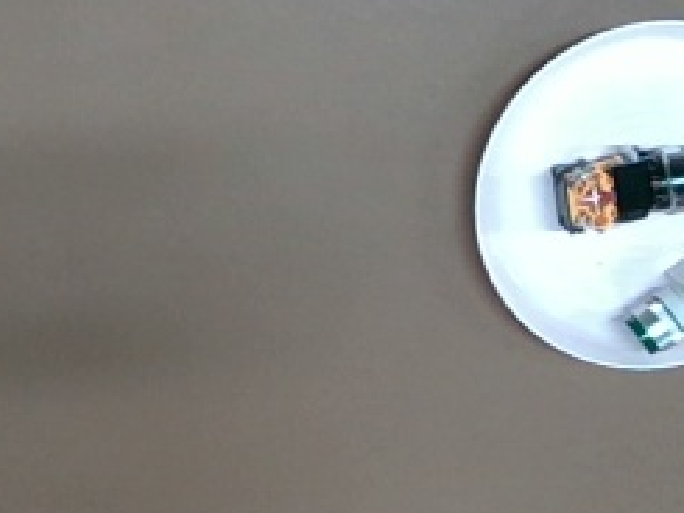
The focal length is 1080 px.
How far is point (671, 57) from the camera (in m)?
0.549
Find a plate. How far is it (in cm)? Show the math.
Location: (663, 82)
Opposite edges: (656, 20), (656, 369)
Span in the image = 369 - 20 = 349 px
True span ≈ 18.3 cm
Depth = focal length * true span / span in the image = 1080 * 18.3 / 349 = 56.6 cm
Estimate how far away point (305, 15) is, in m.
0.563
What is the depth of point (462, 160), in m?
0.576
